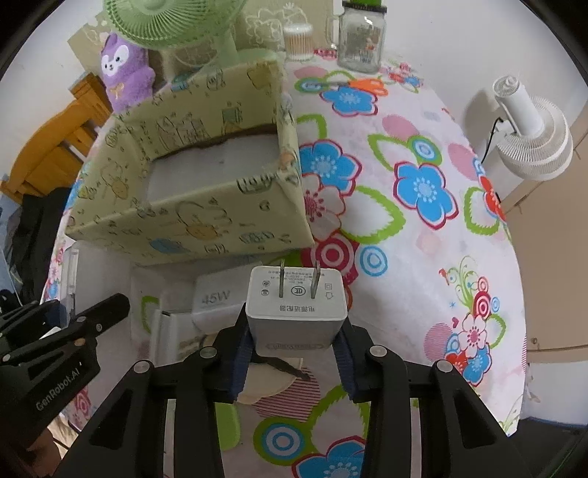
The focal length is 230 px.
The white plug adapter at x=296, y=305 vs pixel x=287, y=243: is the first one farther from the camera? No.
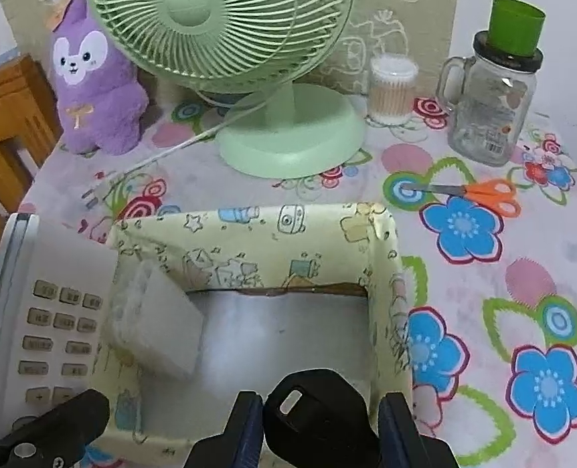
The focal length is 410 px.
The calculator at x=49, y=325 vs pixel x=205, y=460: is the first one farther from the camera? Yes.
